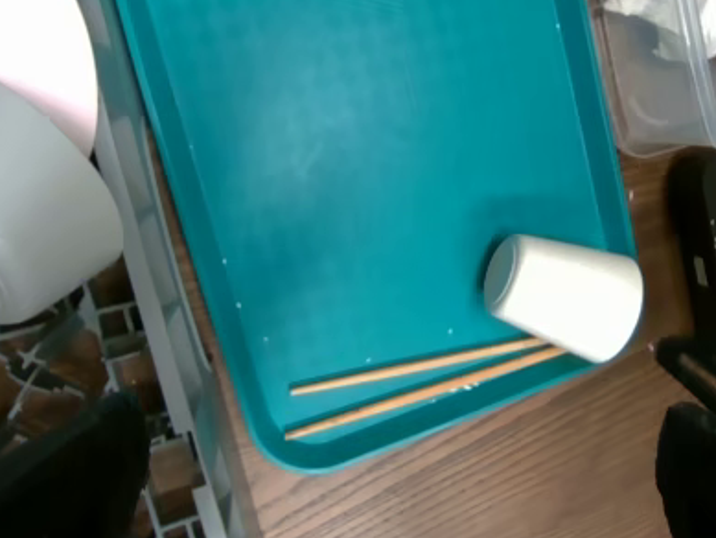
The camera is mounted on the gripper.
What distance lies between the white cup @ (564, 288) and the tips of the gripper?
A) 94.0 cm
B) 53.4 cm
C) 30.4 cm
D) 165.3 cm
C)
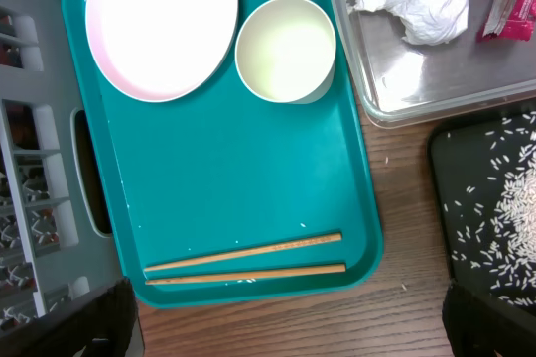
What distance lies between the tissue and the tips of the gripper?
A) 15.1 cm
B) 24.8 cm
B)
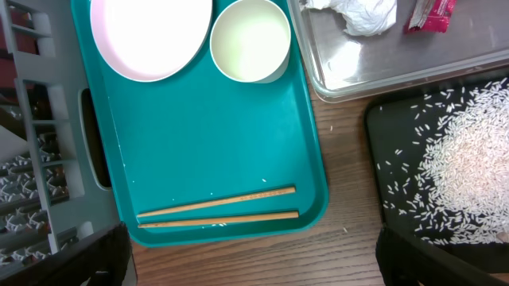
What distance lies between the white cup and the tips of the gripper?
A) 5.9 cm
B) 10.9 cm
C) 19.9 cm
C)
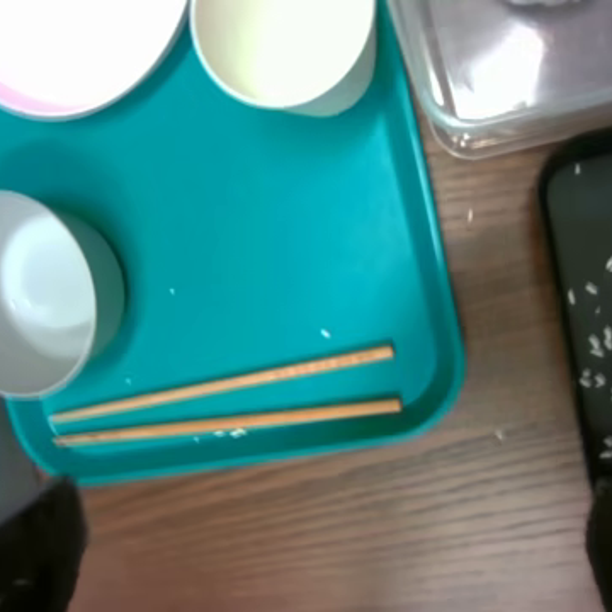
What distance lies between the white cup @ (288, 50) and the tips of the gripper?
A) 31.5 cm
B) 19.6 cm
B)
